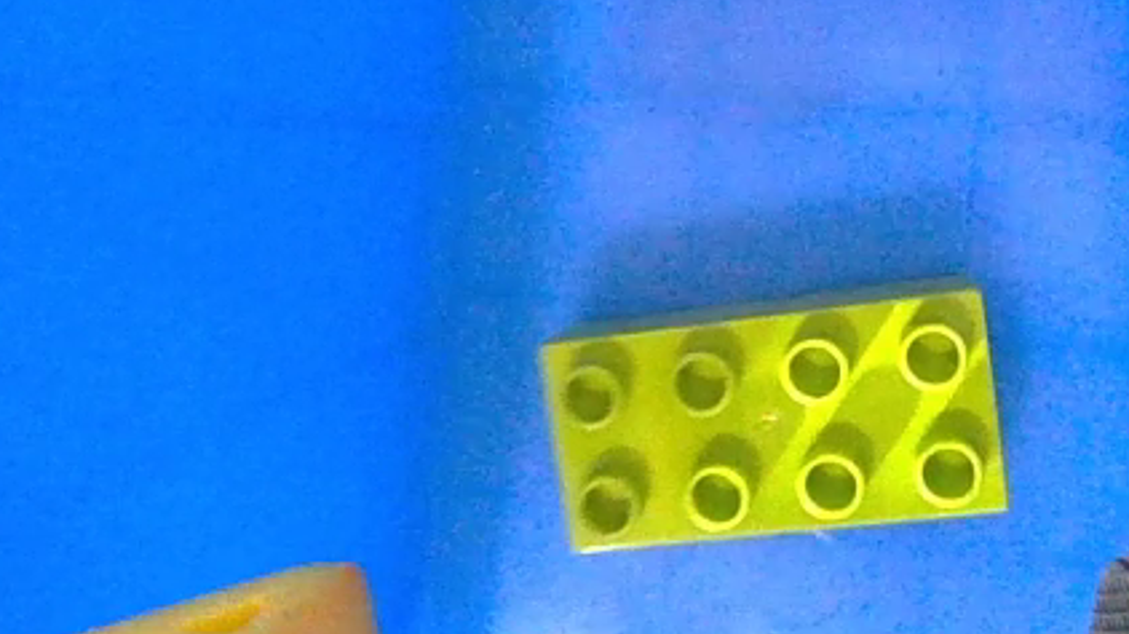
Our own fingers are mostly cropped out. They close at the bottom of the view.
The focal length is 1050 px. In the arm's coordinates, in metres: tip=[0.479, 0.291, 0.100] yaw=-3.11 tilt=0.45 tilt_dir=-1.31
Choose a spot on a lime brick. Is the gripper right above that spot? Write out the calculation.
Lime brick: at (771, 440)
Spot straight below the gripper: (778, 457)
Offset right in the picture ≈ -0.001 m
Offset up in the picture ≈ 0.002 m
Picture right, in the arm's axes = (cos(yaw), sin(yaw)) = (cos(-3.11), sin(-3.11)) = (-1.000, -0.032)
Picture up, in the arm's axes = (-sin(yaw), cos(yaw)) = (0.032, -1.000)
Move = offset right · picture right + offset up · picture up = -0.001 · (-1.000, -0.032) + 0.002 · (0.032, -1.000) = (0.001, -0.002) m
Goal = tip + move = (0.479, 0.291) + (0.001, -0.002) = (0.480, 0.289) m
Length of the move = √(0.001² + (-0.002)²) = 0.002 m
Lined up (within 0.02 m)? 0.002 < 0.02, so yes
